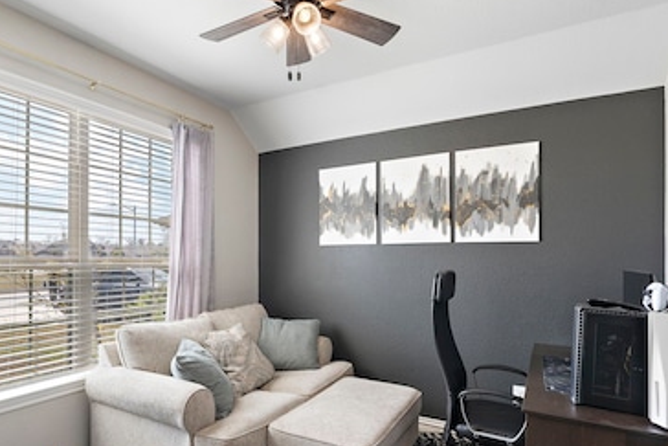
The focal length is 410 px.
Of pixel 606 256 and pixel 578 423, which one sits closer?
pixel 578 423

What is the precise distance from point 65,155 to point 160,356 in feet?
4.70

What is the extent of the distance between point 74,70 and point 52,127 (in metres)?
0.39

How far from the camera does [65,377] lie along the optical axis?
2402 mm

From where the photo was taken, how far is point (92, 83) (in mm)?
2597

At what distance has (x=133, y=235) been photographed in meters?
2.96

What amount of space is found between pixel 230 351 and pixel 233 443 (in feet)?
2.80

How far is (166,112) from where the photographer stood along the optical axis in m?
3.15

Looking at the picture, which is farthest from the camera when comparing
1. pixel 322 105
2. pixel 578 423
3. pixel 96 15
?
pixel 322 105

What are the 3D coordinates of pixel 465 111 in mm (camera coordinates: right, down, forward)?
(972, -838, 3276)

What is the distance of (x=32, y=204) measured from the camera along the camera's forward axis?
7.62ft

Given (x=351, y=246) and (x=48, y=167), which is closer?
(x=48, y=167)

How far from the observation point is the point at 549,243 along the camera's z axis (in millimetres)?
3018

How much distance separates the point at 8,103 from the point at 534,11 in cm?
305

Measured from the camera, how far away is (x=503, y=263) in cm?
313

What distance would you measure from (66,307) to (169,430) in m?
1.10

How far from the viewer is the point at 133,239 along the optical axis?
296 centimetres

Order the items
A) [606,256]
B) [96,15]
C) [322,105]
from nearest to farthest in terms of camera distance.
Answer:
[96,15], [606,256], [322,105]

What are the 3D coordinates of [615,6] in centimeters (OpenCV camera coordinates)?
(153, -118, 248)

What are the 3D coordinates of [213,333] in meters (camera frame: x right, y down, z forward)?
(-0.89, 0.80, 2.85)

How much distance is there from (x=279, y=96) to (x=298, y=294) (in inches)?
71.4

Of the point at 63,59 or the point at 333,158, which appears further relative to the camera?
the point at 333,158

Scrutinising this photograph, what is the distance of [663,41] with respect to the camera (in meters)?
2.59
